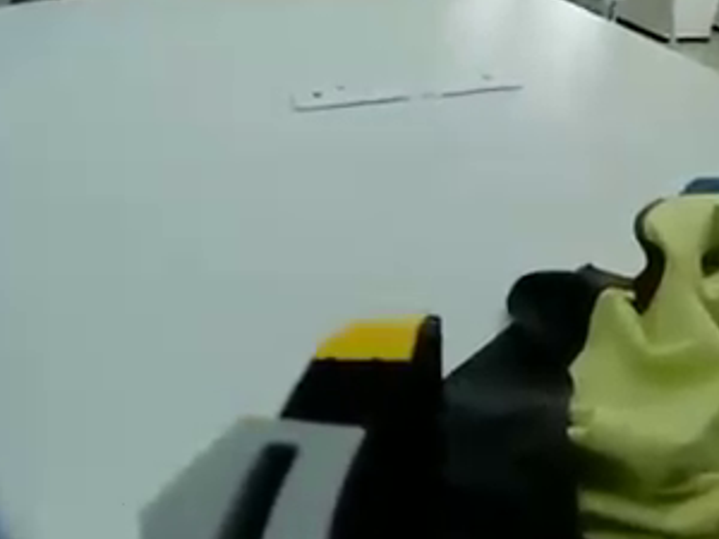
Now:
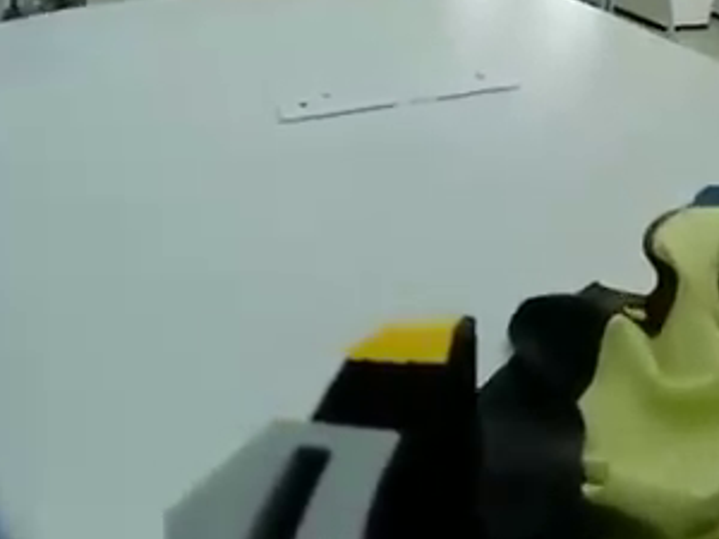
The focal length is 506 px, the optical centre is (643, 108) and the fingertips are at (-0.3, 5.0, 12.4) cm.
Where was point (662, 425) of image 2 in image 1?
[645, 383]
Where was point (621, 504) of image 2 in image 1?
[604, 450]
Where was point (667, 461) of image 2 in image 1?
[648, 415]
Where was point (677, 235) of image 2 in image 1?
[665, 218]
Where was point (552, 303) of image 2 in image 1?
[549, 277]
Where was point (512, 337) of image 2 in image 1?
[510, 307]
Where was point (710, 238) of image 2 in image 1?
[695, 221]
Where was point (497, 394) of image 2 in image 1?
[492, 359]
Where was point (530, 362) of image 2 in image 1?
[529, 329]
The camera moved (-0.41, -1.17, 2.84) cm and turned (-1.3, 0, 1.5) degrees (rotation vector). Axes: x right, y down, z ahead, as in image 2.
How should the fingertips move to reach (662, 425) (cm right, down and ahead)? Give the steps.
In image 1: (645, 383)
Lens distortion: too large to triangulate
Depth ≈ 20.6 cm
Right of the camera ≈ 0.9 cm
Down from the camera ≈ 15.1 cm
From the fingertips = (right, down, depth) − fingertips = (0.9, 15.1, 20.6) − (-0.3, 5.0, 12.4) = (1.2, 10.1, 8.2) cm
Between the fingers? no
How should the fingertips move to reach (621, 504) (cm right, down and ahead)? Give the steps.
In image 1: (604, 450)
Lens distortion: too large to triangulate
Depth ≈ 13.8 cm
Right of the camera ≈ -0.8 cm
Down from the camera ≈ 14.0 cm
From the fingertips = (right, down, depth) − fingertips = (-0.8, 14.0, 13.8) − (-0.3, 5.0, 12.4) = (-0.5, 9.0, 1.4) cm
Between the fingers? no
